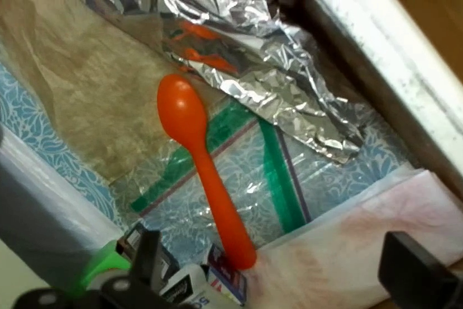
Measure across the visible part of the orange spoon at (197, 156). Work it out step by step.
Physical size ~ 15.4 cm
Endpoints: (168, 75), (237, 268)
Size in the image = sqrt((237 - 168)**2 + (268 - 75)**2) = 205 px
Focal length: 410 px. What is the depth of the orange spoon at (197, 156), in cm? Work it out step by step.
Distance from the camera = focal length * physical size / size in the image = 410 * 15.4 / 205 = 30.8 cm
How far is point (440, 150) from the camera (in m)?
0.212
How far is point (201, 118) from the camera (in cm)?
29.2
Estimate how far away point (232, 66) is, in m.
0.269
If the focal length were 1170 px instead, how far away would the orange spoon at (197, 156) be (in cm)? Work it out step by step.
Distance from the camera = focal length * physical size / size in the image = 1170 * 15.4 / 205 = 87.9 cm
